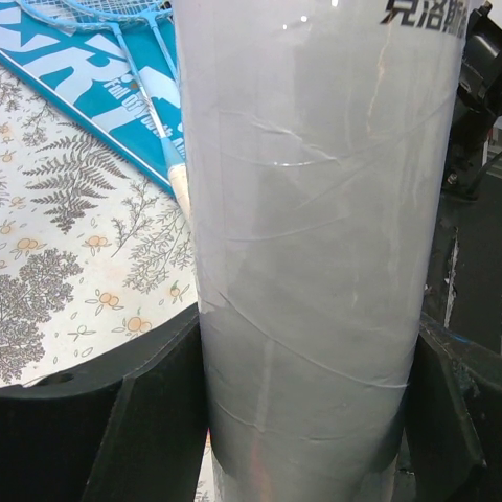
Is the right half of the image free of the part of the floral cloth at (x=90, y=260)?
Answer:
Yes.
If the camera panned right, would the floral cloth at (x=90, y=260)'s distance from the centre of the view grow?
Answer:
Yes.
